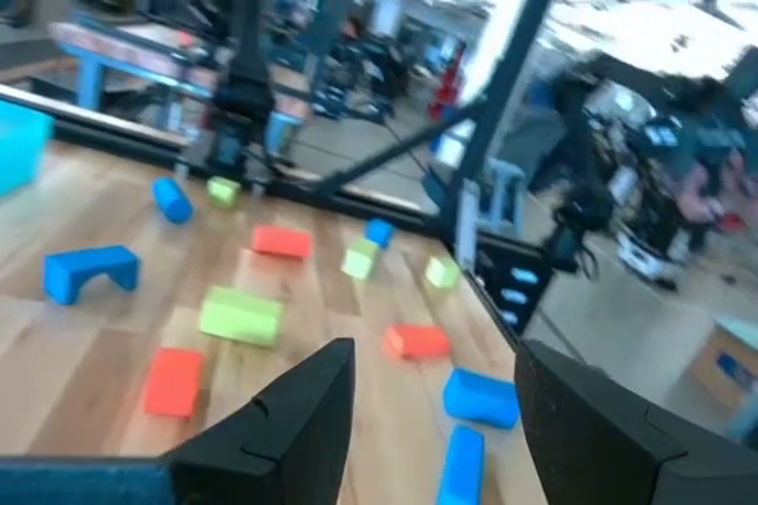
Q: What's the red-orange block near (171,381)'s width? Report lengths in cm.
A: 3.1 centimetres
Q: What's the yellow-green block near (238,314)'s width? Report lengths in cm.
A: 3.9 centimetres
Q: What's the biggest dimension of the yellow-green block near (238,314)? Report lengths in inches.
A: 2.5 inches
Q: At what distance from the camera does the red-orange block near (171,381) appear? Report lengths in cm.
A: 31.1 centimetres
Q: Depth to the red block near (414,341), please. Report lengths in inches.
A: 19.2 inches
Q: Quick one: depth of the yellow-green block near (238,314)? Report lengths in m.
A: 0.404 metres
